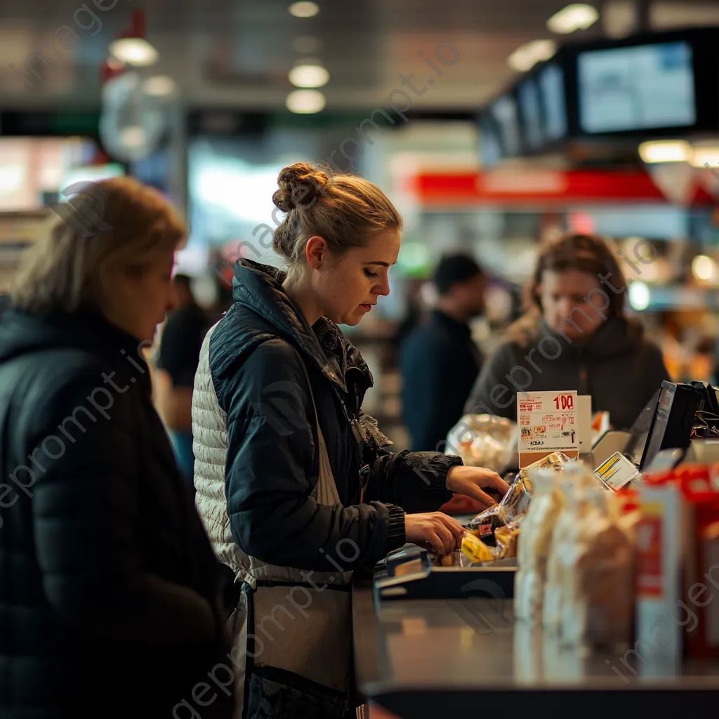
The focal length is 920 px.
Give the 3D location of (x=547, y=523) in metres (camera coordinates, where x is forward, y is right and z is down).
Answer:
(1.64, 0.33, 0.29)

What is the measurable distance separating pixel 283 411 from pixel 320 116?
34.8 ft

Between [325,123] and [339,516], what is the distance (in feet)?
34.9

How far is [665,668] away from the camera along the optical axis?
1412 mm

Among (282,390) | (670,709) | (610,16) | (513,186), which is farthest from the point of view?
(513,186)

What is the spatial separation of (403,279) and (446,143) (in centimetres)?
271

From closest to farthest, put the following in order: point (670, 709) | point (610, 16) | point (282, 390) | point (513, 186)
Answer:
1. point (670, 709)
2. point (282, 390)
3. point (610, 16)
4. point (513, 186)

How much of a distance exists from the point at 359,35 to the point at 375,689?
7394mm

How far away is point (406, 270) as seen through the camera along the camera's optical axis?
38.5 ft

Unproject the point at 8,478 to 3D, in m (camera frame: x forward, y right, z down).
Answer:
(1.46, -0.56, 0.19)

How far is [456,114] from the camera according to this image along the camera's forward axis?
11.8 m

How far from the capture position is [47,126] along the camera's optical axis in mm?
11992

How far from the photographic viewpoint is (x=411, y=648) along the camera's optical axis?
1.56 meters

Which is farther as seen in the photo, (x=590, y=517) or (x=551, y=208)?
(x=551, y=208)

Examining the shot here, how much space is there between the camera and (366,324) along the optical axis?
1048 cm

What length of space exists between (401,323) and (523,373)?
6655mm

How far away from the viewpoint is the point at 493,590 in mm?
1853

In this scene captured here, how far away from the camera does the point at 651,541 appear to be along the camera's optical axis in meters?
1.46

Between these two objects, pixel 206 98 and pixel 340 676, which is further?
pixel 206 98

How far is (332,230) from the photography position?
2.03m

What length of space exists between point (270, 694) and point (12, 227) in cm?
490

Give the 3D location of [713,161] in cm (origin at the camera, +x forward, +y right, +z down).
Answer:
(867, 333, -186)

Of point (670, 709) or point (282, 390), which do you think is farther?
point (282, 390)
